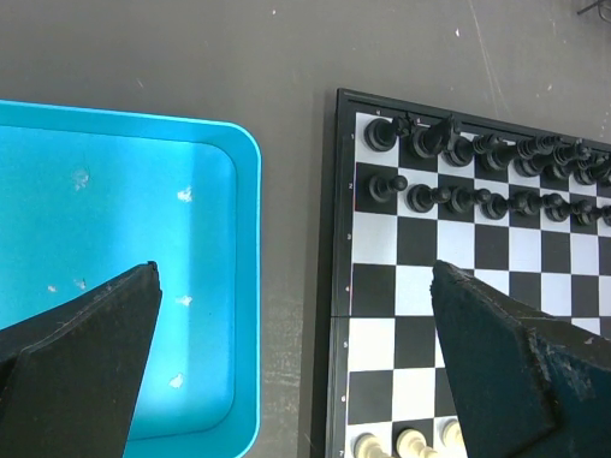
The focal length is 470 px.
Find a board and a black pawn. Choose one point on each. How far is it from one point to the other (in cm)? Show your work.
Board: pixel (568, 268), depth ~ 39.8 cm
Black pawn: pixel (421, 198), depth ~ 33.9 cm
Gap across the image ~ 15.4 cm
Depth gap = 39.8 - 33.9 = 5.9 cm
Total distance = sqrt(gap across the image**2 + depth gap**2) = sqrt(15.4**2 + 5.9**2) = 16.5 cm
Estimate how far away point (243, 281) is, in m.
0.29
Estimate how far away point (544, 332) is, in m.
0.09
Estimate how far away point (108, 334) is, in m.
0.11
